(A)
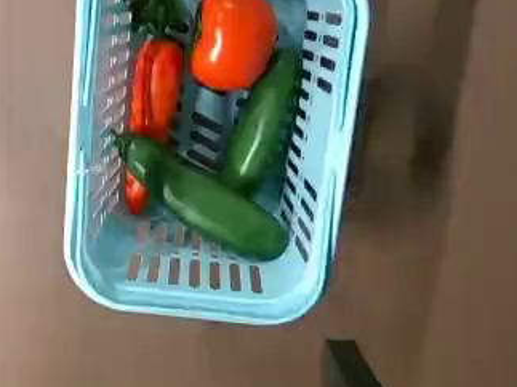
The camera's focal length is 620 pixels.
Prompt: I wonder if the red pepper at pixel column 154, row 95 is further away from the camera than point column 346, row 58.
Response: yes

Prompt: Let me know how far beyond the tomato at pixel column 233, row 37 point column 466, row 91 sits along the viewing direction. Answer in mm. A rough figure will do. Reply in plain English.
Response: It's 114 millimetres farther away.

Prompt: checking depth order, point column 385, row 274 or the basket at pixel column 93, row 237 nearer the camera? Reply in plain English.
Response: The basket at pixel column 93, row 237.

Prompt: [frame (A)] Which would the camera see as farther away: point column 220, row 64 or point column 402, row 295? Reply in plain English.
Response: It would be point column 402, row 295.

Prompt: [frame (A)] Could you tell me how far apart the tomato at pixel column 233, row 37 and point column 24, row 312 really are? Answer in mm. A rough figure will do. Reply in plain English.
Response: Estimated: 365 millimetres.

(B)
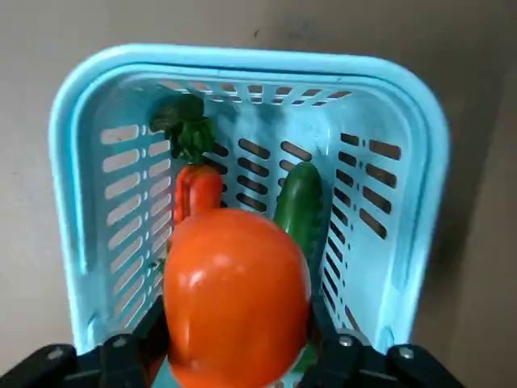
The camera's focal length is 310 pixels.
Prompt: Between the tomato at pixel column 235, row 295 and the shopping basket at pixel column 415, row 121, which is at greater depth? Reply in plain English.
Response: The shopping basket is further away.

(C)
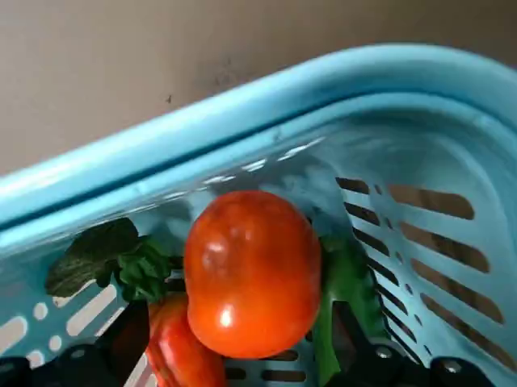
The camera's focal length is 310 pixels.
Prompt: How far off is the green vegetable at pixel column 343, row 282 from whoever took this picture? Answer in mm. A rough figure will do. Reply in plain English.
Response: The depth is 185 millimetres.

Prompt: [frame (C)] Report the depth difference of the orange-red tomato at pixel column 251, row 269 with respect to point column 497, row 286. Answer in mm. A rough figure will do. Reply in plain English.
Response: The orange-red tomato at pixel column 251, row 269 is 50 millimetres farther back.

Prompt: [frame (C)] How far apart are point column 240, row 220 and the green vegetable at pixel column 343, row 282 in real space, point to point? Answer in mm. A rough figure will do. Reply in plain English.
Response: Roughly 82 millimetres.

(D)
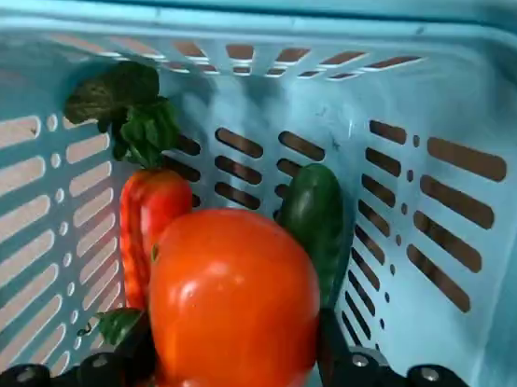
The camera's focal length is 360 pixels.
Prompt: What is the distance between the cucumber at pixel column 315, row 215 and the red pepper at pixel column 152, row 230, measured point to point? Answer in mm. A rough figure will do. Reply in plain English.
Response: approx 96 millimetres

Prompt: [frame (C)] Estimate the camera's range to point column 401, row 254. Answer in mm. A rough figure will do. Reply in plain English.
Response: 141 millimetres or so.

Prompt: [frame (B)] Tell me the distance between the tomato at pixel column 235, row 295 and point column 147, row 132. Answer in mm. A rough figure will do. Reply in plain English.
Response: Around 162 millimetres.

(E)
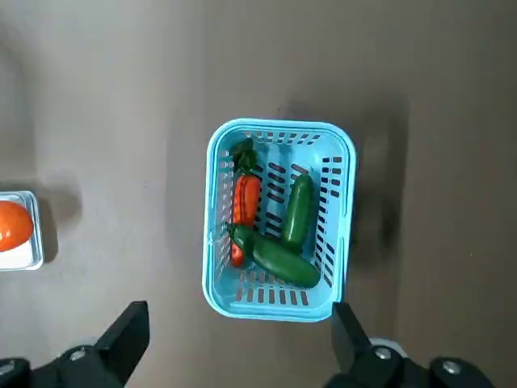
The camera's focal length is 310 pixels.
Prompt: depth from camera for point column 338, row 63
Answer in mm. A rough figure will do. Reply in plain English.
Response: I'd estimate 548 millimetres.

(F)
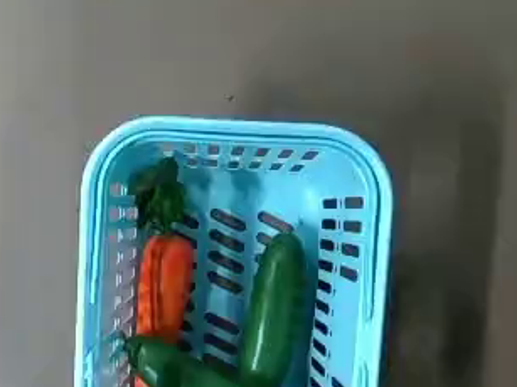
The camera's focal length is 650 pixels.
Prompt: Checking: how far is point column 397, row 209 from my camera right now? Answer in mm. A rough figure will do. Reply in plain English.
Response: 583 millimetres from the camera.

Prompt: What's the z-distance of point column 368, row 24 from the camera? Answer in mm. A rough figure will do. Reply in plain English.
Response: Close to 584 millimetres.

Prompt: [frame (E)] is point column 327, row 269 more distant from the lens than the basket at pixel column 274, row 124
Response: yes

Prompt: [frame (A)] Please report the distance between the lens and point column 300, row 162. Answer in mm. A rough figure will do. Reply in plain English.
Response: That's 543 millimetres.

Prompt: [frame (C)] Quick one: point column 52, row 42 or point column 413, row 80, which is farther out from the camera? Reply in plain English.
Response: Point column 52, row 42 is further away.

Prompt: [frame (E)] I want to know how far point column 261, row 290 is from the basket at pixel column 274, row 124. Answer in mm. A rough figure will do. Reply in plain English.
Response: Approximately 263 millimetres.

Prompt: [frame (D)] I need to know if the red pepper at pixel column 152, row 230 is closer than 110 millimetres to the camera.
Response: no

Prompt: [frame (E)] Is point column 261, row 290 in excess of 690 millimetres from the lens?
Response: no

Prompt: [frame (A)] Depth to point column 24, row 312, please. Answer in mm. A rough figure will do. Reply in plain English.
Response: I'd estimate 633 millimetres.

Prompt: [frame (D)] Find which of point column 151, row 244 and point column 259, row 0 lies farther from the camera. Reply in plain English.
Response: That's point column 151, row 244.

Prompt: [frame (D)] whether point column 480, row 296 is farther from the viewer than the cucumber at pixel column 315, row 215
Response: no

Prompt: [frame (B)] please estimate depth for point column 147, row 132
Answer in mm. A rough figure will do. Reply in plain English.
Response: About 235 millimetres from the camera.

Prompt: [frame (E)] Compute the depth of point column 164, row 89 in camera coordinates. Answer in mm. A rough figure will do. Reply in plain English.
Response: Depth: 559 millimetres.

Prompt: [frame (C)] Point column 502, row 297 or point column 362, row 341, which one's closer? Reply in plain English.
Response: That would be point column 502, row 297.

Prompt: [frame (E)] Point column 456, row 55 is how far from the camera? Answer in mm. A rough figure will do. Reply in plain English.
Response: It's 543 millimetres away.

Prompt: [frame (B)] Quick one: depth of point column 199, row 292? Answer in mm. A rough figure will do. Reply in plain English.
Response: About 119 millimetres from the camera.

